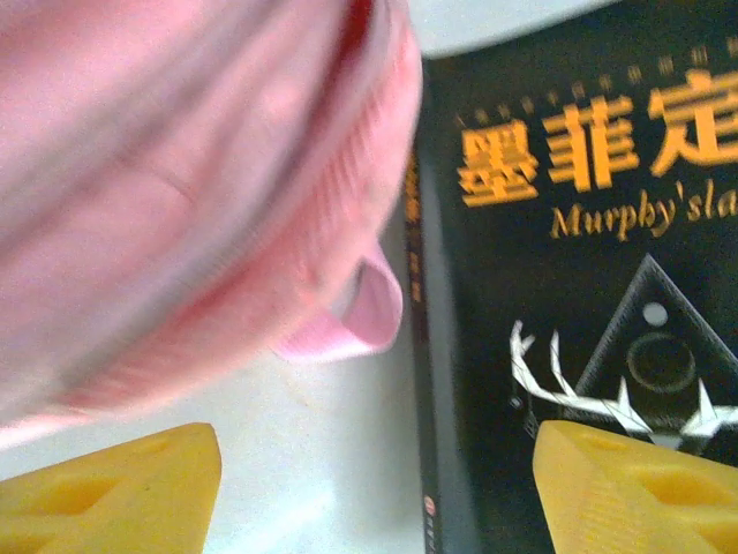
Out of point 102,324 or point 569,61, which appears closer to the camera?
point 102,324

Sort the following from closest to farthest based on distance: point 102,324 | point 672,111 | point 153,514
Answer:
point 153,514, point 102,324, point 672,111

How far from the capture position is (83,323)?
3.72 inches

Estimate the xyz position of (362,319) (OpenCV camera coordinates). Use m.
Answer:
(-0.003, 0.017, 0.182)

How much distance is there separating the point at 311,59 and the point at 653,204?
110 mm

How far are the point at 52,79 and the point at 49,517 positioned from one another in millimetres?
89

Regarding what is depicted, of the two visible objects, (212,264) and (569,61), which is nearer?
(212,264)

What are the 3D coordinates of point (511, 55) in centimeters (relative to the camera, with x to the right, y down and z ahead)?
(5.1, -7.9, 16.2)

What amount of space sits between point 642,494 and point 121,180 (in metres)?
0.117

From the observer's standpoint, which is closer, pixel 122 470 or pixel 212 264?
pixel 122 470

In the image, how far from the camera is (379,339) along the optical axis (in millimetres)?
173

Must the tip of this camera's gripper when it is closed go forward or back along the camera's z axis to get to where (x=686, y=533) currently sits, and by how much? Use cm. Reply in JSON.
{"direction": "back", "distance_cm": 3.9}

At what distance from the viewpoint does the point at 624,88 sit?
0.467 ft

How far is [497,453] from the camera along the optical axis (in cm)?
15.4

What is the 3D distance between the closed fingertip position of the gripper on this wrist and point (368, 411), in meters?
0.102

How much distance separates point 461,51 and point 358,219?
0.306 feet

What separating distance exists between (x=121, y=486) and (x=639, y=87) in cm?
16.8

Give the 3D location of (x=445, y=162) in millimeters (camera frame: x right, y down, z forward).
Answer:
(28, -42, 169)

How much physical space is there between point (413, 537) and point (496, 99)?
0.186 meters

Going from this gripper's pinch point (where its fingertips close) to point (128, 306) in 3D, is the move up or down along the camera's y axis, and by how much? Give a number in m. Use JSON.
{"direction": "up", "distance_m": 0.028}

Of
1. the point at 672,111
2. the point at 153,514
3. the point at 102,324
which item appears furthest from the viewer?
the point at 672,111

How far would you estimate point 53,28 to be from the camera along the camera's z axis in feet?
0.323

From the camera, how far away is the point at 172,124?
0.111 m

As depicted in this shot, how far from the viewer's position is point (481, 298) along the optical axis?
0.161 m

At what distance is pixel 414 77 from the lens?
0.133m

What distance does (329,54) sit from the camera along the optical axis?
0.125 m

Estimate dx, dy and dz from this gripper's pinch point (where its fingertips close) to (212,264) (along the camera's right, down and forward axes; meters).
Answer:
(-0.038, -0.038, 0.013)
